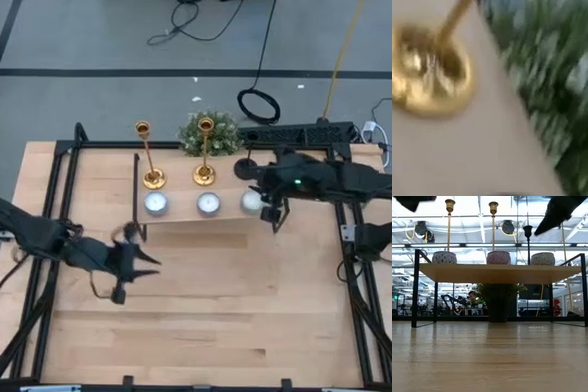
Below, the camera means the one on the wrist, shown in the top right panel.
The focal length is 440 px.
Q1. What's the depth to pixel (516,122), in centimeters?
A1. 26.9

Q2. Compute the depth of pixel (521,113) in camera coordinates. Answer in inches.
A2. 10.8

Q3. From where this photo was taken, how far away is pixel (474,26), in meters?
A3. 0.297

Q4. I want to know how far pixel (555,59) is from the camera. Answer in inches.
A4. 10.7

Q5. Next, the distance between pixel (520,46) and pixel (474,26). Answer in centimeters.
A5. 3.4

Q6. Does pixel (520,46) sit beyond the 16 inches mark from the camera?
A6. no

